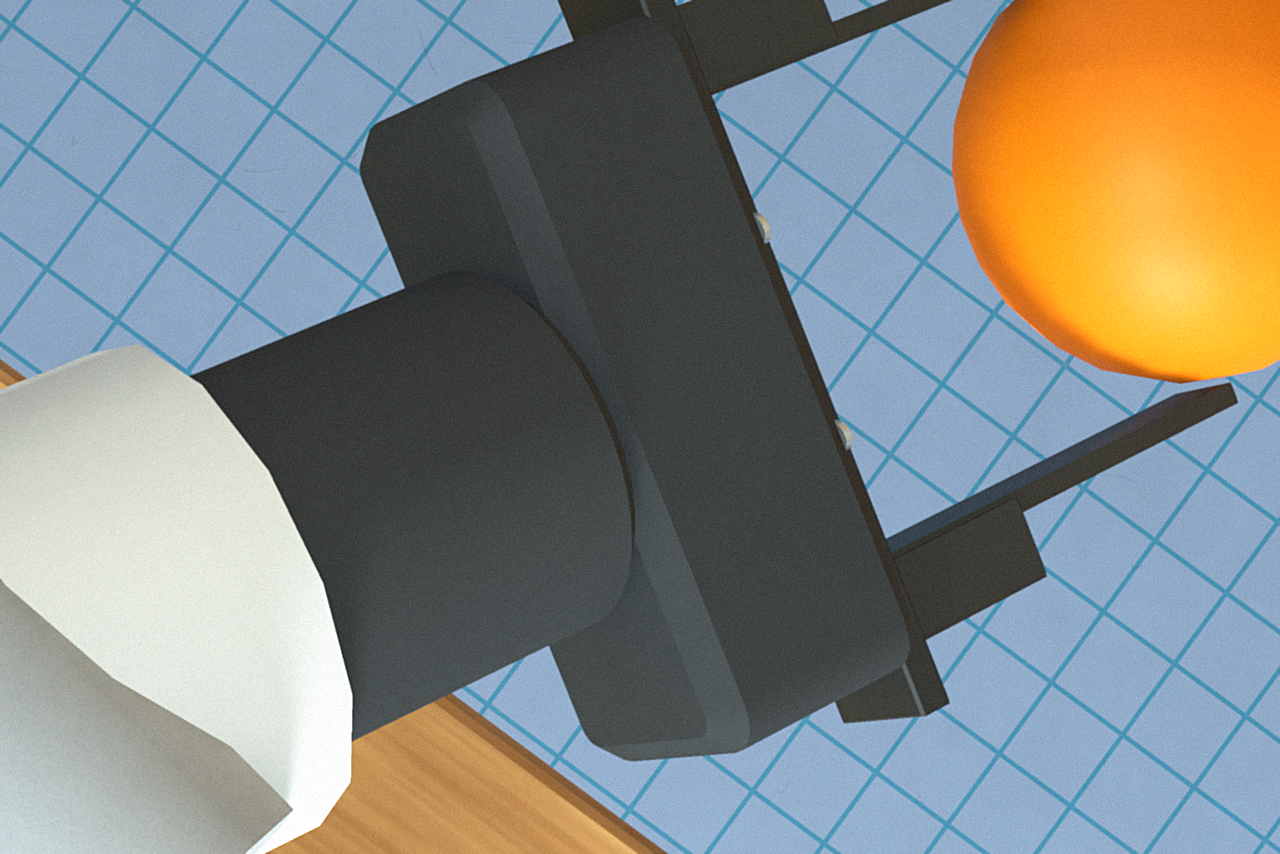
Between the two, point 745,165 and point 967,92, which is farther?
point 745,165

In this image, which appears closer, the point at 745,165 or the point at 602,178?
the point at 602,178

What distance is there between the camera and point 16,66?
64.95 inches

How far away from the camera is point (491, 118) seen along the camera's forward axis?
19.19 inches

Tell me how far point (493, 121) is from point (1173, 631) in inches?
46.99

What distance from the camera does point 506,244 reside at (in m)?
0.492

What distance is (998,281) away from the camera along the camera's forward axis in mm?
567

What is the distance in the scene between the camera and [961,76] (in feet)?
5.410

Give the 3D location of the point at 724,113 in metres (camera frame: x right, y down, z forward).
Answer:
(0.041, -0.153, 1.649)

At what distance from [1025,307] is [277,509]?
16.6 centimetres

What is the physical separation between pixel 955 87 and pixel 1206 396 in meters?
1.096

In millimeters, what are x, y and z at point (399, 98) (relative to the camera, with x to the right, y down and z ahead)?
(-118, -161, 1649)

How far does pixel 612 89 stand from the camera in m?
0.496

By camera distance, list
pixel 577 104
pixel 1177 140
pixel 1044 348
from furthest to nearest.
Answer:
1. pixel 1044 348
2. pixel 1177 140
3. pixel 577 104

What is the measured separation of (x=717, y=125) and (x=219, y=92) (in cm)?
116.7

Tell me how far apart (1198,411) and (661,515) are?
11.7 centimetres

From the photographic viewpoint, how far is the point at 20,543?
43.2cm

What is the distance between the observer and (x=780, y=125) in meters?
1.648

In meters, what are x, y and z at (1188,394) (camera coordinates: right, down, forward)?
(0.093, -0.006, 0.574)

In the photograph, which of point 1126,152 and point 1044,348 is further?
point 1044,348

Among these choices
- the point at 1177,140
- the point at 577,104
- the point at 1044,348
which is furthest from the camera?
the point at 1044,348

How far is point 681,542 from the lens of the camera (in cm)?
49.2

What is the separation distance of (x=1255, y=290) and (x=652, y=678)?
12.1cm
